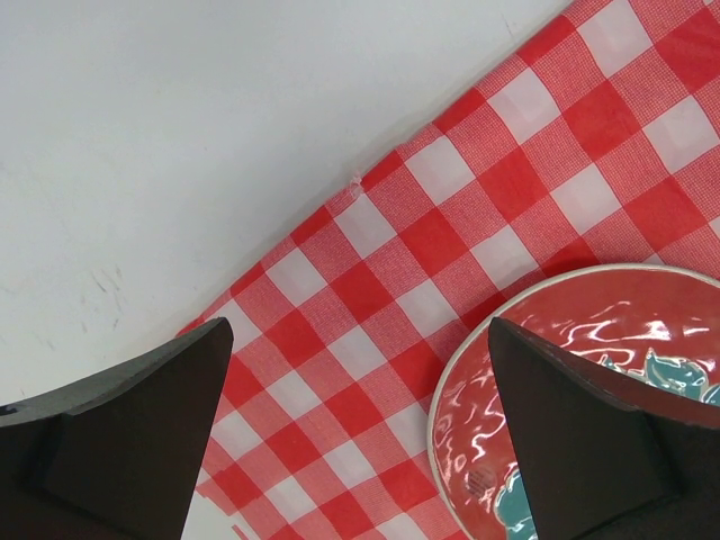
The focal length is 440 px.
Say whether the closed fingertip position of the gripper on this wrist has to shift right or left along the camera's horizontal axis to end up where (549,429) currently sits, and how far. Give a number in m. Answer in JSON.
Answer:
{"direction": "right", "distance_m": 0.045}

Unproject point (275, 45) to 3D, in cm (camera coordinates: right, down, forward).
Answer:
(-5.5, -14.4, 27.3)

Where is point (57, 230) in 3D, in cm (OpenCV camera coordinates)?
(-22.7, -3.5, 32.5)

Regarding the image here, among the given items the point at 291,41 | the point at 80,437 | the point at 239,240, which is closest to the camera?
the point at 80,437

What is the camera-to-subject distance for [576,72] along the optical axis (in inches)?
9.43

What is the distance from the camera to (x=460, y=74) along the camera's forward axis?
0.258 metres

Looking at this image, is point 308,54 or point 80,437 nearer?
point 80,437

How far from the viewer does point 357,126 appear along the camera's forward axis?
274 mm

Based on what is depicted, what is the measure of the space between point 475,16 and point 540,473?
245 mm

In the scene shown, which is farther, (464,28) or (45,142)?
(45,142)

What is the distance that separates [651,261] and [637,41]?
0.397 feet

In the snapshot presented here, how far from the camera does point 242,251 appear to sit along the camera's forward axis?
11.90 inches

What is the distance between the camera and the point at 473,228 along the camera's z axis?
0.858 feet

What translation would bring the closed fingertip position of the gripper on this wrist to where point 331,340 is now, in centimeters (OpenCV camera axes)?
(-1.9, 2.5, 14.6)

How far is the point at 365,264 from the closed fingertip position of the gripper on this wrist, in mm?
132

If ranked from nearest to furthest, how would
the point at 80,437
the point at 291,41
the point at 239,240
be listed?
1. the point at 80,437
2. the point at 291,41
3. the point at 239,240

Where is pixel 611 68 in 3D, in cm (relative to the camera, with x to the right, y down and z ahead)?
(13.6, -11.4, 23.8)

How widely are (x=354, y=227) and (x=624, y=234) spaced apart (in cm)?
15.8

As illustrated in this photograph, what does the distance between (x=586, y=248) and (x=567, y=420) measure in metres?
0.192

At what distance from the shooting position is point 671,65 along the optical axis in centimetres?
23.4

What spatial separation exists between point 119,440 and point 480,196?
222 millimetres

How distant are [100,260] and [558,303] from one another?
0.315 meters

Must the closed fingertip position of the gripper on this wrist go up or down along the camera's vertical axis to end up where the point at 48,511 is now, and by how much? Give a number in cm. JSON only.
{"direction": "down", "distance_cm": 1.9}

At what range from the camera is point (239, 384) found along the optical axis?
0.313m

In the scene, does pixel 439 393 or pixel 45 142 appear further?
pixel 45 142

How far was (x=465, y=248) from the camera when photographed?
0.266 metres

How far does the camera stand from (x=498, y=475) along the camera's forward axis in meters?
0.284
